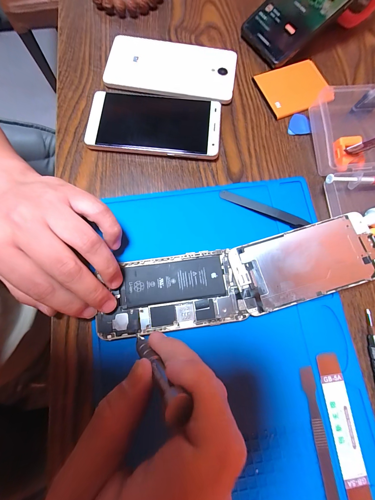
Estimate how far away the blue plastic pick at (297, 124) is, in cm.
24.5
